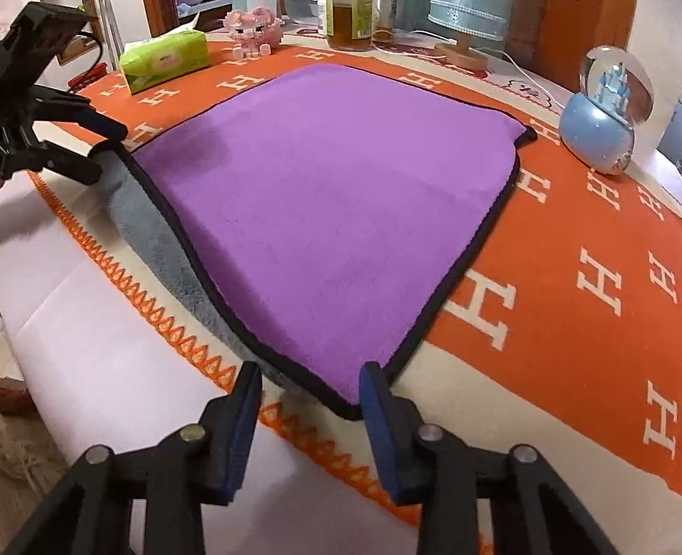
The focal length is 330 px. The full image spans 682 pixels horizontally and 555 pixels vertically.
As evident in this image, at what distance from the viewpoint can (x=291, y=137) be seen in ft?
0.839

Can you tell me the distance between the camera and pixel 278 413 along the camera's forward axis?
0.135m

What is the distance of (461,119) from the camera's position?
290mm

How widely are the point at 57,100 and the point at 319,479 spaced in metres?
0.346

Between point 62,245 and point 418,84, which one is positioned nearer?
point 62,245

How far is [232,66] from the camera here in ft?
1.311

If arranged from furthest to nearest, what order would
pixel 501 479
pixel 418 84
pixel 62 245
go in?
pixel 418 84
pixel 62 245
pixel 501 479

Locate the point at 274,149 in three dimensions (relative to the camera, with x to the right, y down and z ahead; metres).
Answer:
(-0.051, -0.103, 0.244)

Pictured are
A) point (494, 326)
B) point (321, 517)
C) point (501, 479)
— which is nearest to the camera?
point (501, 479)

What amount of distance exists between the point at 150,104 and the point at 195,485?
1.454 feet

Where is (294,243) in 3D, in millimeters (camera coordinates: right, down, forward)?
(-27, -20, 187)

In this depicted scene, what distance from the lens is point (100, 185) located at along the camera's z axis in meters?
0.199

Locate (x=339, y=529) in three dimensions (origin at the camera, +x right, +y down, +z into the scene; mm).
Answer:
(2, 104, 106)

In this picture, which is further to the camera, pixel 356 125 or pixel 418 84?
pixel 418 84

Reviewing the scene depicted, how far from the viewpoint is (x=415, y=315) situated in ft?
0.536

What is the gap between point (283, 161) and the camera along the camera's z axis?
0.234 metres

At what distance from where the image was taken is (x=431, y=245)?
0.191 meters

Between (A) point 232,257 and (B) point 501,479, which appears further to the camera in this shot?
(A) point 232,257

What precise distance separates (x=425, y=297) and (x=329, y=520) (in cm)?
11.9

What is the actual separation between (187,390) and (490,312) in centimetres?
16.4

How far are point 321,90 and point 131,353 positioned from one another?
12.30 inches

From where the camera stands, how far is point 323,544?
102 millimetres

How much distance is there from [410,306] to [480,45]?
2.285 feet
